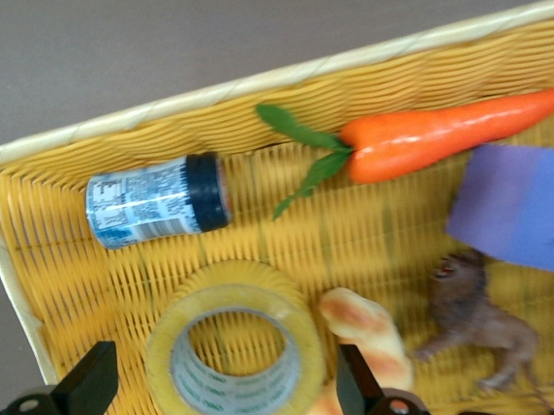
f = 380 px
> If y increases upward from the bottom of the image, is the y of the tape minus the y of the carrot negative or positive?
negative
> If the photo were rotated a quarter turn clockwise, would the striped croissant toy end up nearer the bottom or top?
bottom
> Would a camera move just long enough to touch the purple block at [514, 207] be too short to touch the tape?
yes
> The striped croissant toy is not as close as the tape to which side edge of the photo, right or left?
left
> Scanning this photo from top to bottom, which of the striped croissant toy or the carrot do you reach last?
the striped croissant toy
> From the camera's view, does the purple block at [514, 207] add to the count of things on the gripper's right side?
yes
